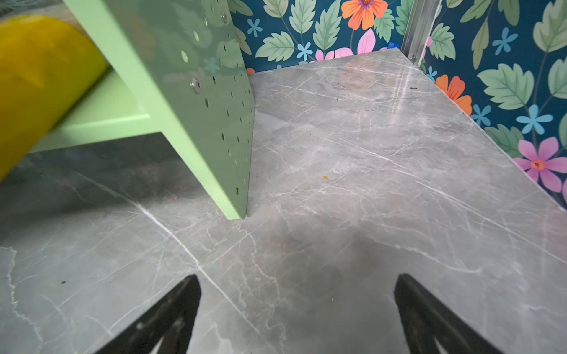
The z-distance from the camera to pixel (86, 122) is 10.0 cm.
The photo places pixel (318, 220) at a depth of 19.2 cm.
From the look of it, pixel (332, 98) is 30.9 cm from the camera.
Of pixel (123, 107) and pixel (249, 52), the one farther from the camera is pixel (249, 52).
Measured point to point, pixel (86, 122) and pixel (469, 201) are 28.7 cm apart.
